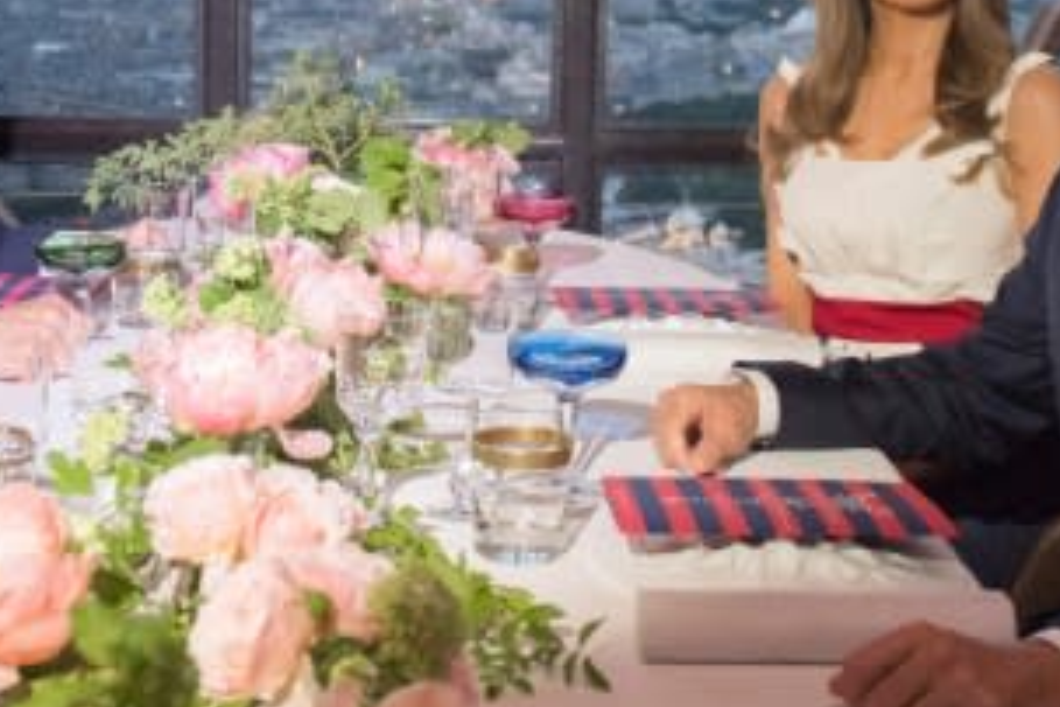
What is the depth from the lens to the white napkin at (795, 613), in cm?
148.4
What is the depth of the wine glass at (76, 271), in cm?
245.9
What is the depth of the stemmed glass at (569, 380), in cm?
215.0
